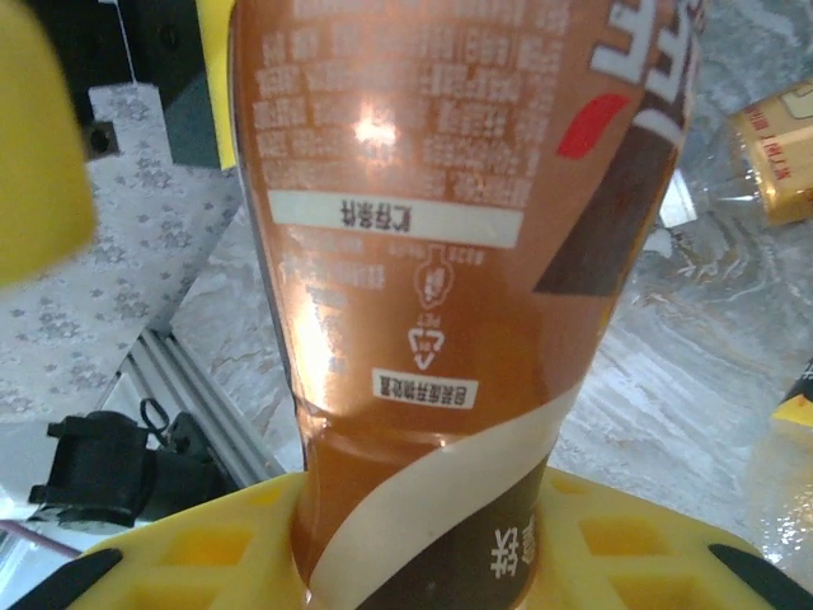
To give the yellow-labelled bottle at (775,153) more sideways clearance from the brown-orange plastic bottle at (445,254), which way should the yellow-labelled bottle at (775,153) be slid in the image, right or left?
Right
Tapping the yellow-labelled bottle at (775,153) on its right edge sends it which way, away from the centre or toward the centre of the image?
Toward the centre
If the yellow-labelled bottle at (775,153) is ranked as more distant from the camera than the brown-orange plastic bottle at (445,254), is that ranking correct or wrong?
Correct
